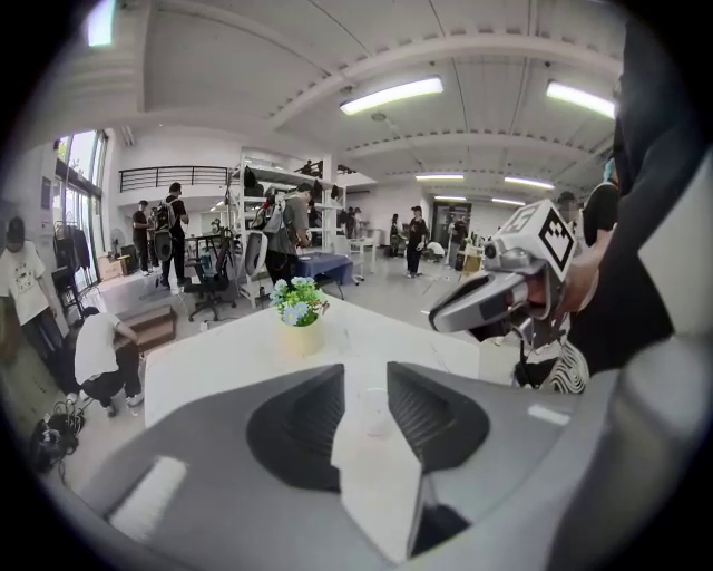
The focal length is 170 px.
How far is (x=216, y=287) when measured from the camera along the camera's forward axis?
5.832ft

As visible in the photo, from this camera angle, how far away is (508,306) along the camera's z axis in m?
0.131

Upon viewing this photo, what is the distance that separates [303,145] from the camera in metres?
2.598

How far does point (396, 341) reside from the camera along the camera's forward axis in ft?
1.505

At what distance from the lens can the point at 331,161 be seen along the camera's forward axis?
320.2cm

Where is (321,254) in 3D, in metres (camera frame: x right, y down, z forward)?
(-0.519, -0.414, 2.345)

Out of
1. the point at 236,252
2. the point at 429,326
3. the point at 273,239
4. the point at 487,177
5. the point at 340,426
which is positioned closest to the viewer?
the point at 340,426

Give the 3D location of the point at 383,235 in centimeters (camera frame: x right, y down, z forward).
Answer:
(87.0, -160.2, 544.3)

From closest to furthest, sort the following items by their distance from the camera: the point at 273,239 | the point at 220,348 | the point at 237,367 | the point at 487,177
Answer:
the point at 237,367 → the point at 220,348 → the point at 273,239 → the point at 487,177

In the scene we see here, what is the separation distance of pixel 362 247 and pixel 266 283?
1.950 m

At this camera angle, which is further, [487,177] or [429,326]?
[487,177]

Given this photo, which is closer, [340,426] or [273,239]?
[340,426]

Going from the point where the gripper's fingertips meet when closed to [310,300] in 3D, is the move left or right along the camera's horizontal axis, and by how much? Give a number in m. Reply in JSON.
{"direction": "left", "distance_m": 0.117}

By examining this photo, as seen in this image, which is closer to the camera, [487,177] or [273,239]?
[273,239]

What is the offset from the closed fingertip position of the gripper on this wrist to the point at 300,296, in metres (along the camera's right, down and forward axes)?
(-0.146, -0.024, 0.280)

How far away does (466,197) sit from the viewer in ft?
15.758

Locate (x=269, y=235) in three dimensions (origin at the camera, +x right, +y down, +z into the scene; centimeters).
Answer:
(-85.4, -46.2, 147.4)

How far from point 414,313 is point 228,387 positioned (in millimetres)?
2147

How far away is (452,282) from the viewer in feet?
11.289

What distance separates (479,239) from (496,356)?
512.2cm

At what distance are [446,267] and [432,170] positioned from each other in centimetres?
292.4

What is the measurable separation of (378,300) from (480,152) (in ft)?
12.326

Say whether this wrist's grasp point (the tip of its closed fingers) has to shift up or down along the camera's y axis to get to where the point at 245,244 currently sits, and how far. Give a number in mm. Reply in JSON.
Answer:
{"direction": "up", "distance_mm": 546}

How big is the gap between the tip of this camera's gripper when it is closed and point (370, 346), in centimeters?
35.2

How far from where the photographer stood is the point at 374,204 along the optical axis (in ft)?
17.087

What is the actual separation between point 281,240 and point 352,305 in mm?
1179

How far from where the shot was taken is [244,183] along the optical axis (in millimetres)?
1633
